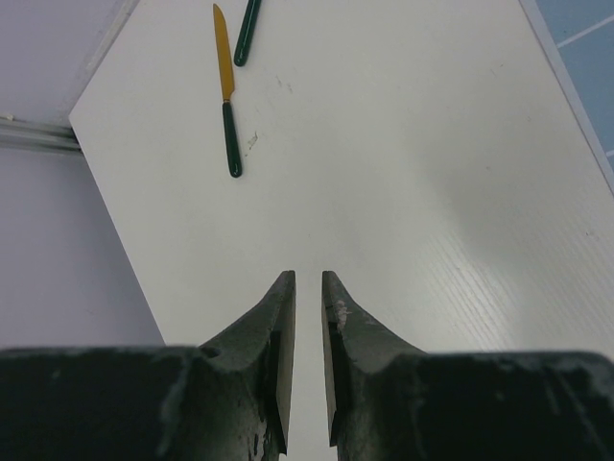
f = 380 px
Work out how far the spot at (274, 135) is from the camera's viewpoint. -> 385 millimetres
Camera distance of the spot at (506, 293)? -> 282 millimetres
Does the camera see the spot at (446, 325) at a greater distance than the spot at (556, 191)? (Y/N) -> Y
